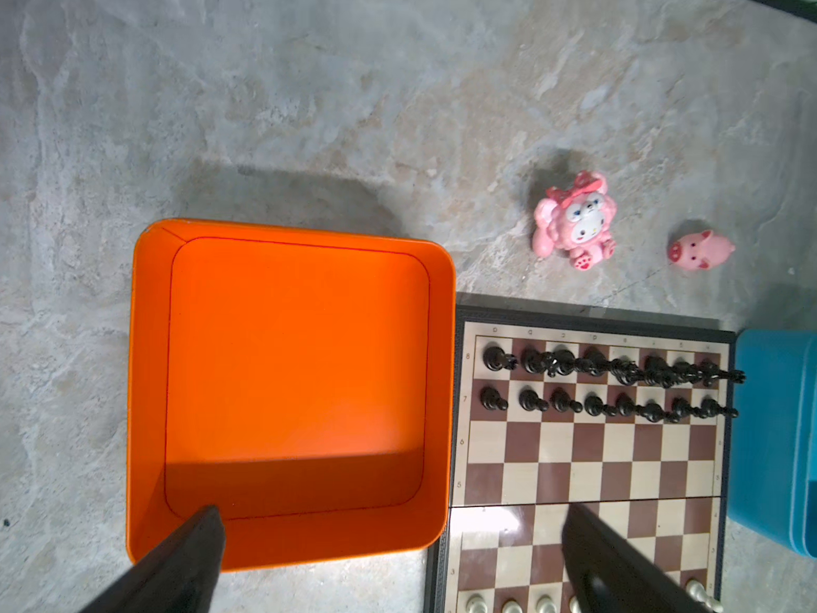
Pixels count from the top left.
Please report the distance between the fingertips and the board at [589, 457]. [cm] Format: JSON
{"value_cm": 27.0}
